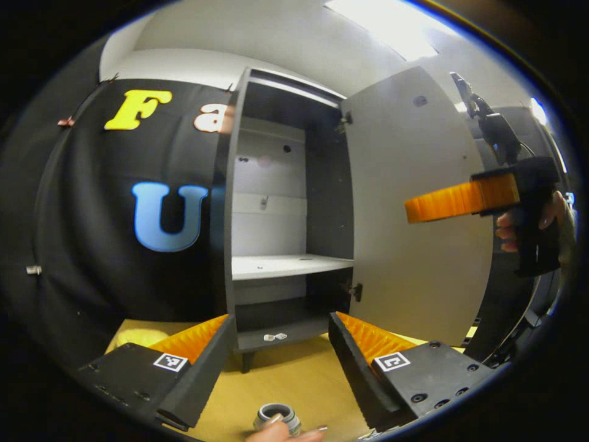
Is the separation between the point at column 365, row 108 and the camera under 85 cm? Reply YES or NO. YES
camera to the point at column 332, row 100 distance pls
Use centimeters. 58.4 cm
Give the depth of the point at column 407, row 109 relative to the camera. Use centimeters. 37.4 cm
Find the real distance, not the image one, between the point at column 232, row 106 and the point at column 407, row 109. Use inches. 18.0 in
